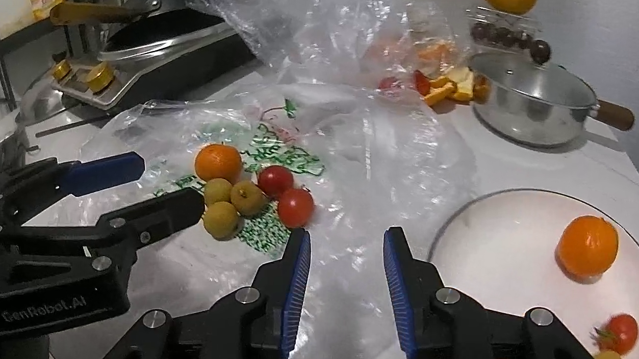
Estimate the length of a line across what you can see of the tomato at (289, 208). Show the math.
Actual span ≈ 2.5 cm
Endpoints: (277, 208), (313, 208)
Span in pixels = 313 − 277 = 36 px
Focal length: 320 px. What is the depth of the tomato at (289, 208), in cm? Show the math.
Depth = focal length × actual span ÷ span in pixels = 320 × 2.5 ÷ 36 = 22.2 cm
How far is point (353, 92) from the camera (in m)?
0.278
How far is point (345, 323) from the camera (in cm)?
14.8
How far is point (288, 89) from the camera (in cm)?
29.3
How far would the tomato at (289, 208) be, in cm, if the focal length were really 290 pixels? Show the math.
Depth = focal length × actual span ÷ span in pixels = 290 × 2.5 ÷ 36 = 20.1 cm
